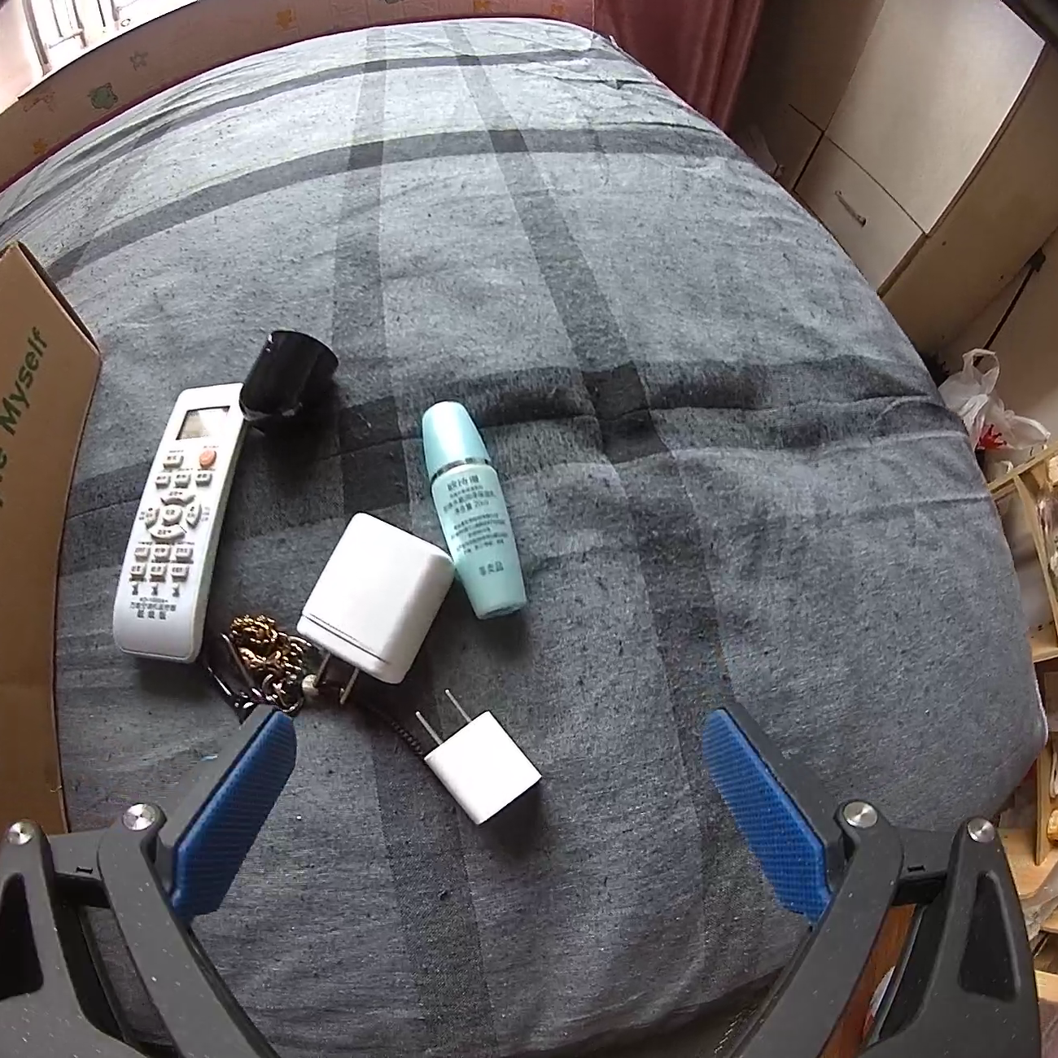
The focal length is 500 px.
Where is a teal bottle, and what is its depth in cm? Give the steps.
Pixel: (473, 509)
Endpoints: (438, 518), (505, 499)
Size in pixels = √((505 - 438)² + (518 - 499)²) = 70 px
Actual size ≈ 2.5 cm
Distance = focal length × actual size / size in pixels = 500 × 2.5 / 70 = 17.9 cm
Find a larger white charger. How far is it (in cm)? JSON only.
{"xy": [377, 599], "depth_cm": 16.7}
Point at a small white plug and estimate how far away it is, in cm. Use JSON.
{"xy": [483, 766], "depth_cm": 15.1}
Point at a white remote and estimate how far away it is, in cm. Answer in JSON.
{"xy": [180, 522], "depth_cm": 18.2}
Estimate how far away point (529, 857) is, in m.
0.16
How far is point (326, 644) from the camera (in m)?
0.16
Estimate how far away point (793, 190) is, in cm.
78.6
